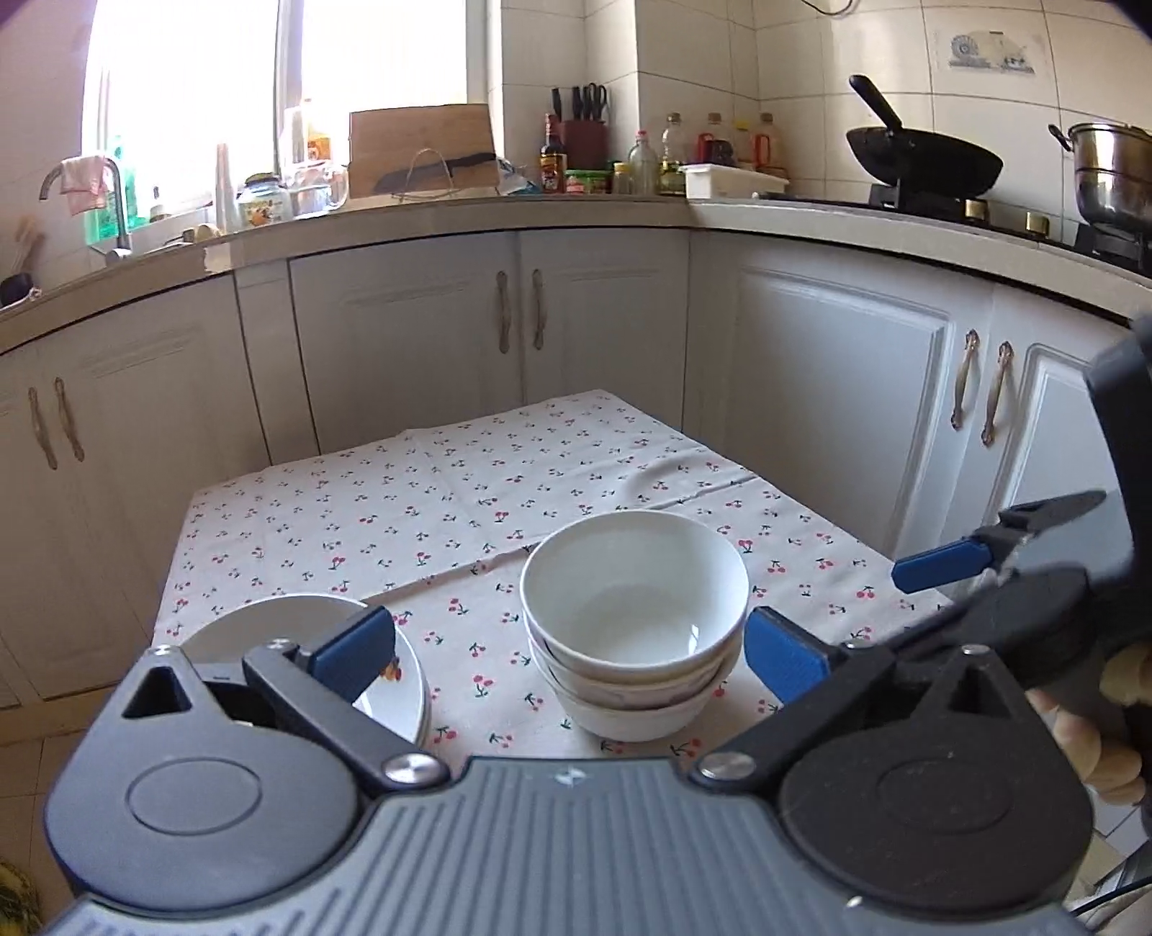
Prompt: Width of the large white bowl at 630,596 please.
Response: 11.3 centimeters

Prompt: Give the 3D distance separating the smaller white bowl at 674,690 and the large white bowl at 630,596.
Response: 8.6 centimeters

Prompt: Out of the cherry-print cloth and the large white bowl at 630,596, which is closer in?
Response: the large white bowl

